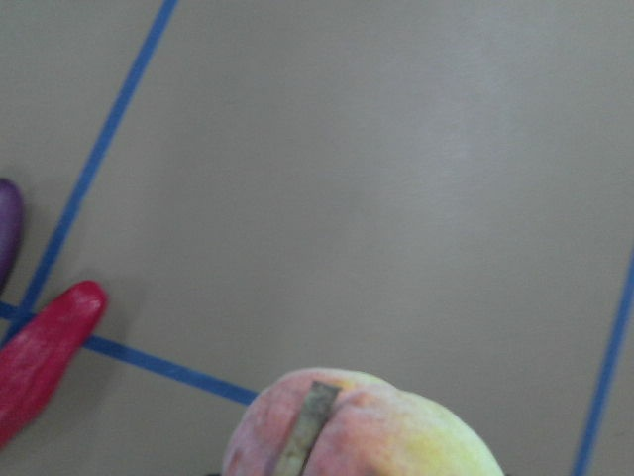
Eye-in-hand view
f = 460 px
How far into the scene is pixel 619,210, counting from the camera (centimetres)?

Approximately 33.8cm.

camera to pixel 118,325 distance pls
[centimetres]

Pixel 118,325 sits about 30.6cm away.

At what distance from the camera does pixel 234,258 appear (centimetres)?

Looks like 31.8cm.

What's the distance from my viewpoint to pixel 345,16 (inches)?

Looks like 13.8in.

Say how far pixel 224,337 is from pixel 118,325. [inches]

It's about 2.8in.

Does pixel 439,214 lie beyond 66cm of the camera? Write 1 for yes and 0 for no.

0

